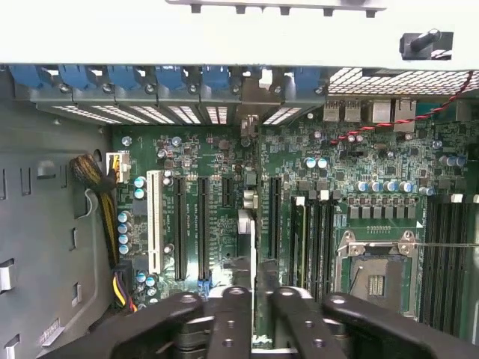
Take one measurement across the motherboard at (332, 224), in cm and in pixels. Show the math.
Physical size ~ 31.2 cm
Endpoints: (118, 239), (469, 216)
Apparent size = sqrt((469 - 118)**2 + (239 - 216)**2) = 352 px
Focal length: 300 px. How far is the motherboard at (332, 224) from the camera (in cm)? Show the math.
Depth = focal length * physical size / apparent size = 300 * 31.2 / 352 = 26.6 cm
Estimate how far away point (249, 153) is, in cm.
25.4
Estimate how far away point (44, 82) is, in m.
0.133
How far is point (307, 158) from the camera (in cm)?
25.2
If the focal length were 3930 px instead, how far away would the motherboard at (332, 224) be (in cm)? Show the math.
Depth = focal length * physical size / apparent size = 3930 * 31.2 / 352 = 348.3 cm
